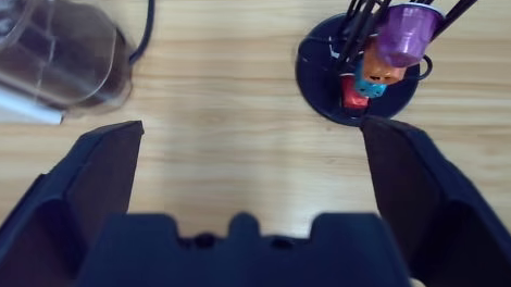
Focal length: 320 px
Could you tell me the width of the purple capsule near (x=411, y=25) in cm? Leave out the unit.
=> 2.5
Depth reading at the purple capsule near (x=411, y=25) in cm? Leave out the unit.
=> 17.2
